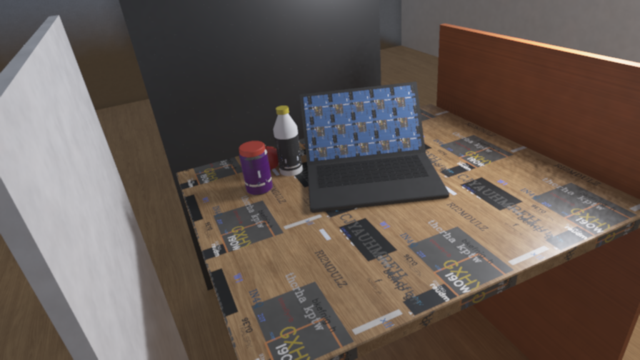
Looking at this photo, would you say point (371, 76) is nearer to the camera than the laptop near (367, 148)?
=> nope
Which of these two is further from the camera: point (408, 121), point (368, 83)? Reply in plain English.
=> Point (368, 83), it's more distant.
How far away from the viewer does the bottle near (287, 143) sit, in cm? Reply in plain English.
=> Approximately 107.2 centimeters.
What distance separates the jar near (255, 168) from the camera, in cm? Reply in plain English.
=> Close to 100.7 centimeters.
